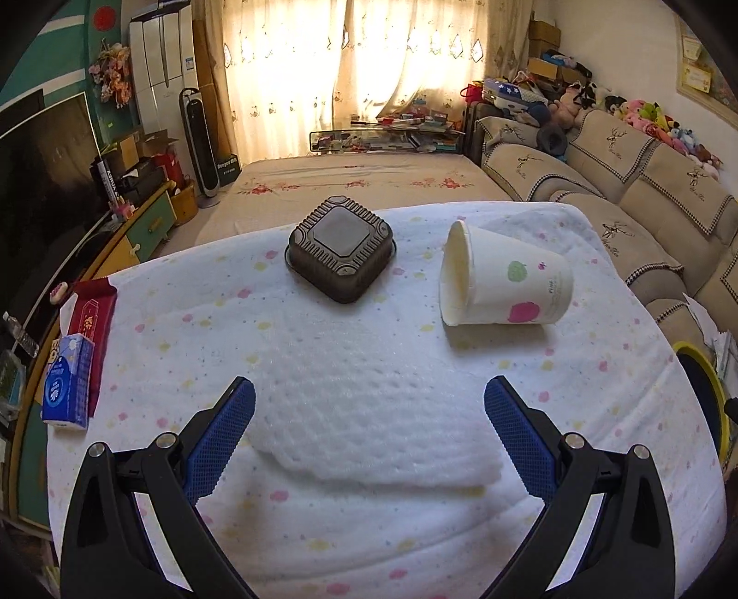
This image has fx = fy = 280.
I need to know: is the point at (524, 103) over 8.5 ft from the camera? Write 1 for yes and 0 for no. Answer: 0
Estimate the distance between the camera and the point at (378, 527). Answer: Roughly 0.3 ft.
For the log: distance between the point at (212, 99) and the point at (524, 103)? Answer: Just about 8.1 ft.
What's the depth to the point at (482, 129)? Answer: The depth is 5.5 ft.
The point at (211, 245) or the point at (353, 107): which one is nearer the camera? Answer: The point at (211, 245) is closer to the camera.
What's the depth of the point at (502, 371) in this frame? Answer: Depth: 0.5 ft.
